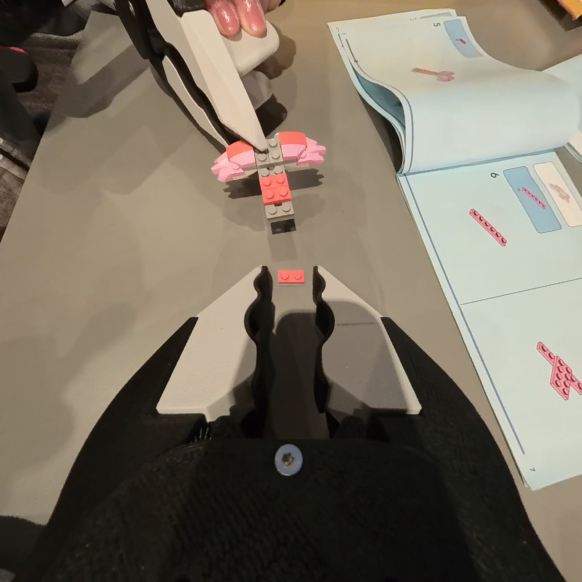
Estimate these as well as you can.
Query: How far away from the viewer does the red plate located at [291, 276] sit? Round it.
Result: 15cm.
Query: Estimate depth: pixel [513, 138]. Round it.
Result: 17cm.
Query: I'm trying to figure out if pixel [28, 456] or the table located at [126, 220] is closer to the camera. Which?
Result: Pixel [28, 456].
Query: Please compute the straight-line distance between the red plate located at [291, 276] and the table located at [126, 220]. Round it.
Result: 12cm.
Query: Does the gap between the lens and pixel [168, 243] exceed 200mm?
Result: No.
